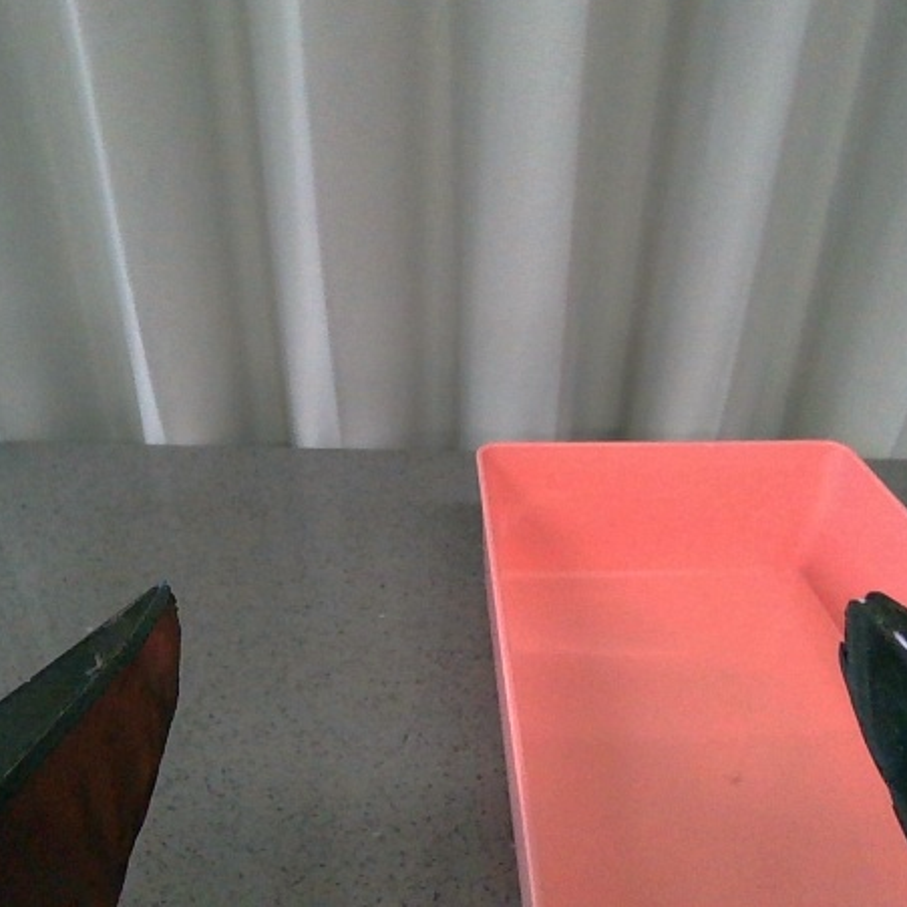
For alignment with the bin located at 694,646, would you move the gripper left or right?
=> right
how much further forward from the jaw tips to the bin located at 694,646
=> around 28.6 centimeters
